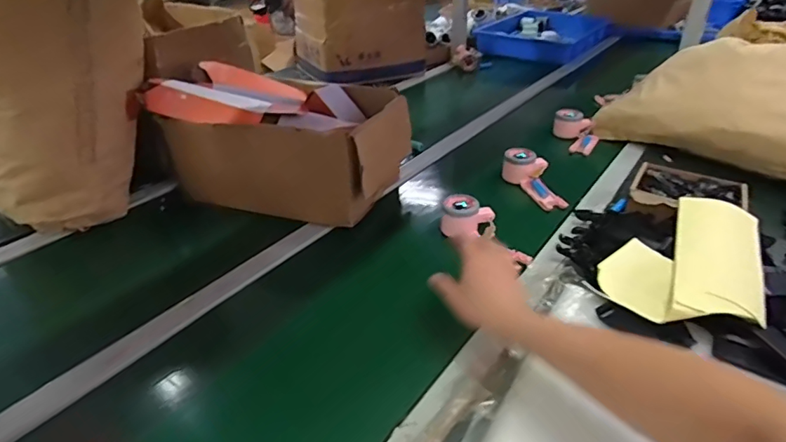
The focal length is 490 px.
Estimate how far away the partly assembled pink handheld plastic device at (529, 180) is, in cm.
88.0
